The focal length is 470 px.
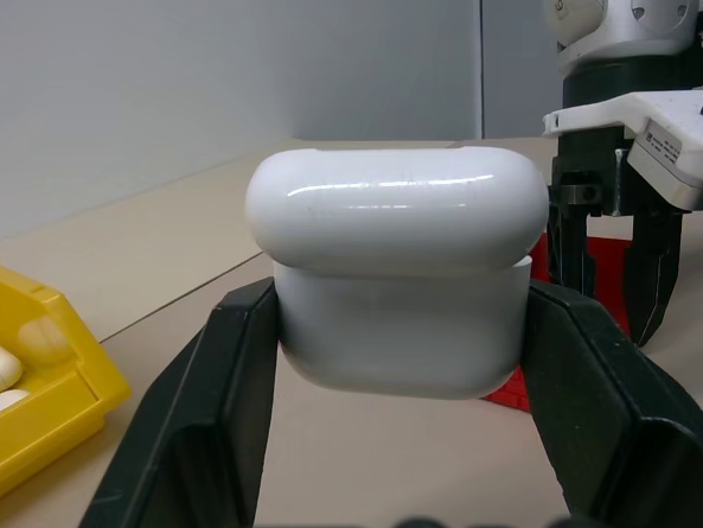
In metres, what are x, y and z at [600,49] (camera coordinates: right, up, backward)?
(0.109, 0.095, -0.205)

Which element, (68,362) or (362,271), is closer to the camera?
(362,271)

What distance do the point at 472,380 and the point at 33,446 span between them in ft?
0.657

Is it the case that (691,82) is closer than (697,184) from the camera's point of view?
No

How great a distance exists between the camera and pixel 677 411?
0.060 metres

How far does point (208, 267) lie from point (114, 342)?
11.9 cm

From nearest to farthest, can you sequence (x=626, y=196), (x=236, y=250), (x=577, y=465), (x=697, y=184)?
(x=577, y=465)
(x=697, y=184)
(x=626, y=196)
(x=236, y=250)

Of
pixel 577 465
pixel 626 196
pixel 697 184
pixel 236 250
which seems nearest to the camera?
pixel 577 465

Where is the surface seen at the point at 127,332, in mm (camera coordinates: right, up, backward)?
(-159, -49, -330)

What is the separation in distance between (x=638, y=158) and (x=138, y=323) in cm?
32.4

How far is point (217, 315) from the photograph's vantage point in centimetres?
8.0

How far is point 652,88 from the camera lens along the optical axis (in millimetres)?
203

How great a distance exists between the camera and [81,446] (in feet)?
0.742

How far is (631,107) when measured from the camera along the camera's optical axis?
0.562 ft

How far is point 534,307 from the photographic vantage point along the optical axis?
0.089 meters

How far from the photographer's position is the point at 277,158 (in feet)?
0.263

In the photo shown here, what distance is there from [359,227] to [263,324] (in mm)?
27

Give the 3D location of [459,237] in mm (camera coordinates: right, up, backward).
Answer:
(16, 4, -71)

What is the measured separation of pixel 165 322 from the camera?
13.37 inches

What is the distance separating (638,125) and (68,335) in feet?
0.853

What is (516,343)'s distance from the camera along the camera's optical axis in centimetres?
8.9

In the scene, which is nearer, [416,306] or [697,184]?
[416,306]

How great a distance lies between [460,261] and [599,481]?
0.037 metres
